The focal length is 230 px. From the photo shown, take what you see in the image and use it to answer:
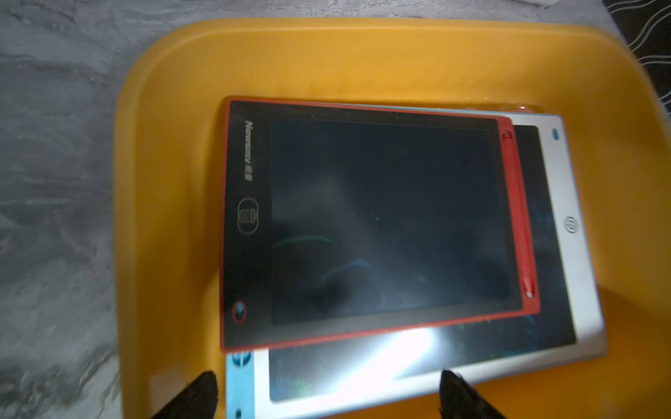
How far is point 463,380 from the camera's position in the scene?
9.0 cm

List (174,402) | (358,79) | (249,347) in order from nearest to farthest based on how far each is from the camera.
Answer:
1. (174,402)
2. (249,347)
3. (358,79)

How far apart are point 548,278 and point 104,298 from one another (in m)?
0.330

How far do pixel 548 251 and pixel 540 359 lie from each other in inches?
3.15

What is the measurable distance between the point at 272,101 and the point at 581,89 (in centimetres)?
27.1

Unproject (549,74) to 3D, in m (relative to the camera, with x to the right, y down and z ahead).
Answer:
(0.191, -0.103, 0.203)

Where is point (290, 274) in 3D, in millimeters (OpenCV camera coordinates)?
(-26, 44, 150)

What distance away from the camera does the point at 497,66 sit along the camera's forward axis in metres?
0.190

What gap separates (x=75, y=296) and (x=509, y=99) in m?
0.373

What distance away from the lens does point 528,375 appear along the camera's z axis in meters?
0.191

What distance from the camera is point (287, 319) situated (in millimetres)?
147

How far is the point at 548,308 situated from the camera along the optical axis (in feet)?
0.626

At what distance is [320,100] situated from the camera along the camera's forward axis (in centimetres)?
18.6

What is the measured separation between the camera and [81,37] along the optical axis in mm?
158

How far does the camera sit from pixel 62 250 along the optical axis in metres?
0.148

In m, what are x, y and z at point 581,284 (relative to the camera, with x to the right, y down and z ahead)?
(0.214, 0.068, 0.200)

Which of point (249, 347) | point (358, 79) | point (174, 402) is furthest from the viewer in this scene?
point (358, 79)

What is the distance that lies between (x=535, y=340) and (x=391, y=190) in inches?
6.45

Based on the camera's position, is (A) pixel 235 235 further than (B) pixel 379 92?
No

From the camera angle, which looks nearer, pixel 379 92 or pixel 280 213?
pixel 280 213

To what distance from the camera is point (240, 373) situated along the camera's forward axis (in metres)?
0.144

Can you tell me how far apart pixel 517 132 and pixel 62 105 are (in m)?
0.336

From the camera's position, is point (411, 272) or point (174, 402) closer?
point (174, 402)
